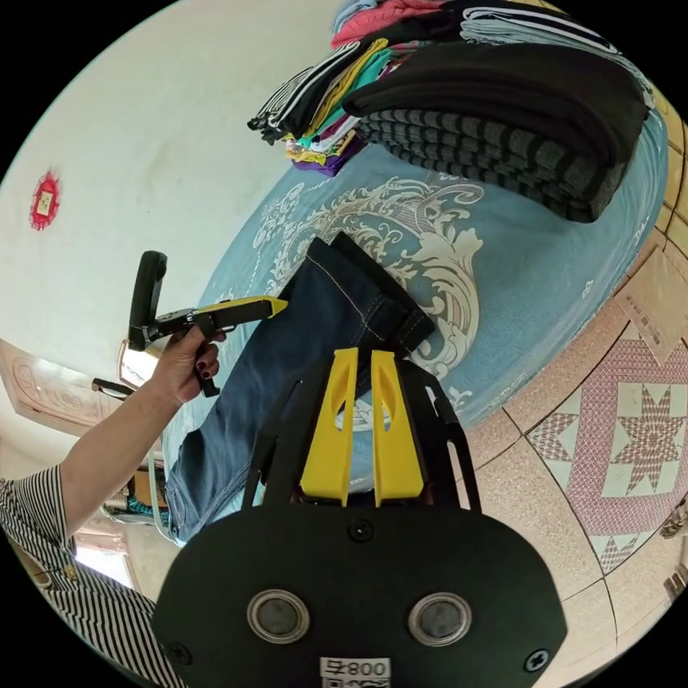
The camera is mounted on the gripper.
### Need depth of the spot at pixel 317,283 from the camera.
I'd estimate 29.4 cm.

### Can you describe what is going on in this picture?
A person in a striped top holds a black and yellow hand-held gripper to a pair of dark jeans on a bed with folded clothes, while a second gripper with yellow jaws is in the foreground.

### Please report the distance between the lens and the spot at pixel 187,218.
Maybe 73.5 cm.

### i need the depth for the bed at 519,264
Somewhere near 14.9 cm.

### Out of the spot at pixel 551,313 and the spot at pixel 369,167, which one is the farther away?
The farther one is the spot at pixel 369,167.

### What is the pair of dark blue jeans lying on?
The jeans are lying on the bed, on its blue patterned cover.

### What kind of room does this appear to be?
A bedroom in a home

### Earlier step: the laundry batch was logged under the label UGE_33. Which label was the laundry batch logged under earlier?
The laundry batch was logged under the label UGE_33.

